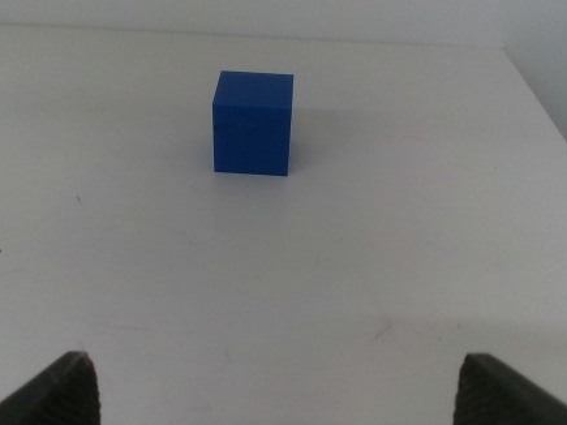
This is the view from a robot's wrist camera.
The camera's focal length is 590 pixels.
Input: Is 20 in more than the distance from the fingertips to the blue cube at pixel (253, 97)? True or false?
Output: true
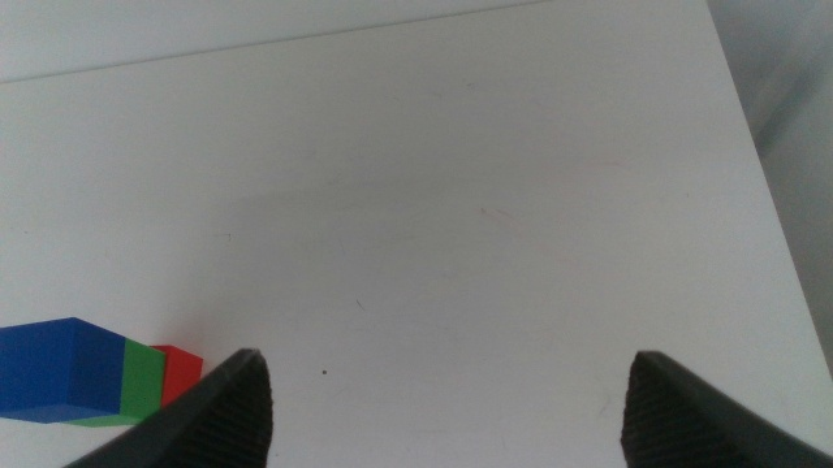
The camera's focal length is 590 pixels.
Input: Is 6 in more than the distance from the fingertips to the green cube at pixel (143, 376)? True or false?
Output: false
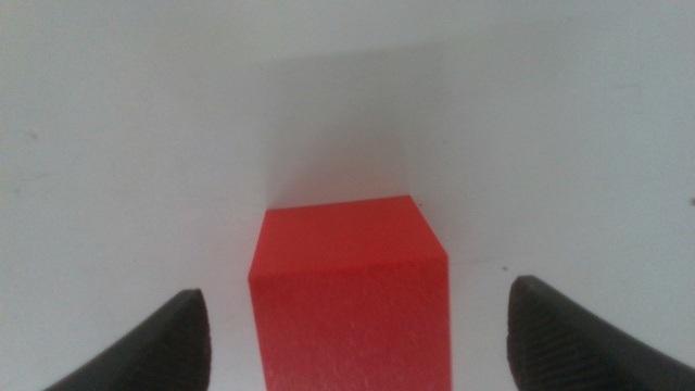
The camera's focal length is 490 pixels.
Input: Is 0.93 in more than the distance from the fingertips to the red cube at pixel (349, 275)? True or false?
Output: true
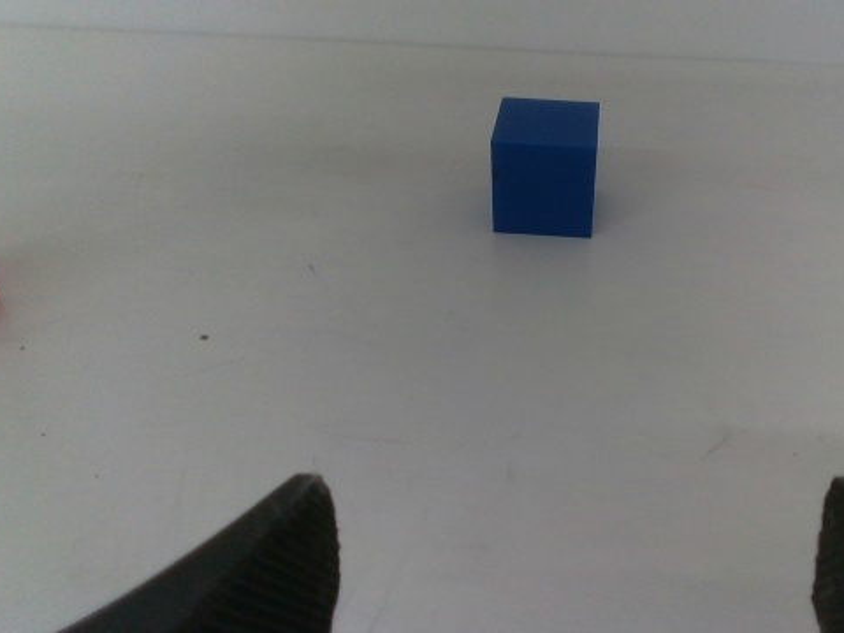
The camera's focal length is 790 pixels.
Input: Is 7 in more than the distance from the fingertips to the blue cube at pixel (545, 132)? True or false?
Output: false
